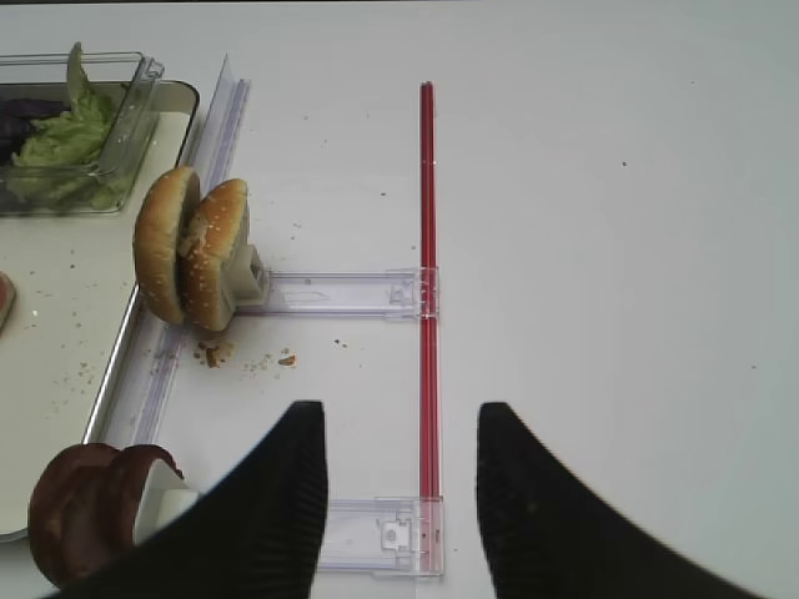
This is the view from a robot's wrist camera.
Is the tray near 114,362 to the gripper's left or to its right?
My answer: left.
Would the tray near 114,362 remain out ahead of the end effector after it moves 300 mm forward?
no
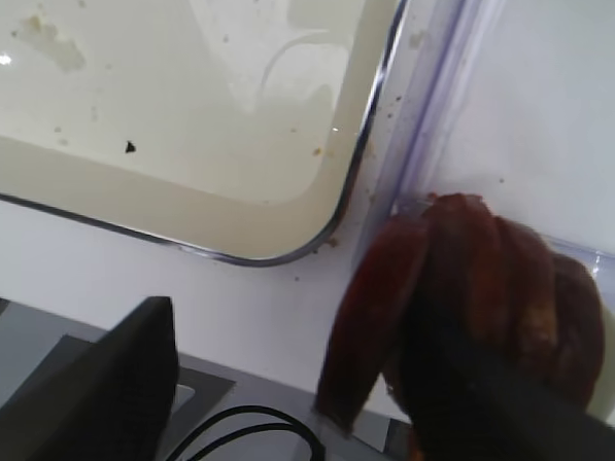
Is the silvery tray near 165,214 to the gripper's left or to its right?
My answer: left.
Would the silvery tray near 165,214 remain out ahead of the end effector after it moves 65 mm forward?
no
